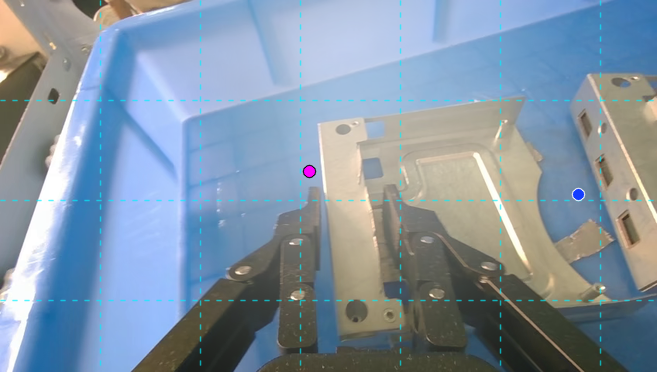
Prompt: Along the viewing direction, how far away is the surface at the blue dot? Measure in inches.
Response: 7.7 inches

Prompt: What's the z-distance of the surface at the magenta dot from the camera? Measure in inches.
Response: 9.9 inches

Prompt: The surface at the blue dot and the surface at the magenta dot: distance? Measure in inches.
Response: 6.7 inches

